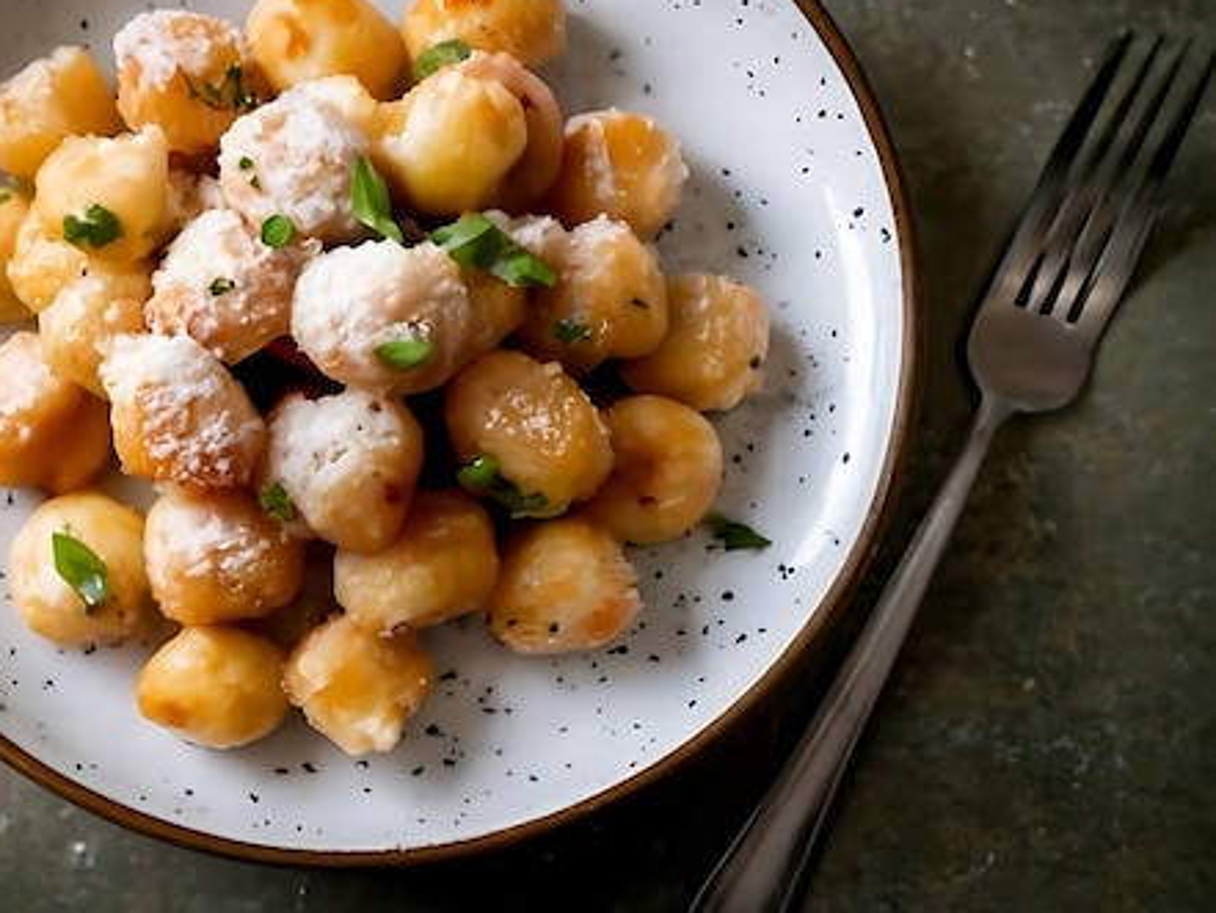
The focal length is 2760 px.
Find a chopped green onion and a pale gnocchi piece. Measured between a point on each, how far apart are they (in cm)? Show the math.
Chopped green onion: at (492, 252), depth ≈ 49.3 cm
Pale gnocchi piece: at (381, 315), depth ≈ 48.2 cm
Gap across the image ≈ 2.3 cm
Depth gap = 49.3 − 48.2 = 1.1 cm
Distance = √(gap across the image² + depth gap²) = √(2.3² + 1.1²) = 2.5 cm
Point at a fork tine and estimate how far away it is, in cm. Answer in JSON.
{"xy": [1054, 183], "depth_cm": 55.1}
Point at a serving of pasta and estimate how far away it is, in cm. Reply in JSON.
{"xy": [335, 343], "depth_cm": 48.5}
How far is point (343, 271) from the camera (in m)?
0.49
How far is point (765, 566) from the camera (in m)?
0.53
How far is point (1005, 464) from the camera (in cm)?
55.3
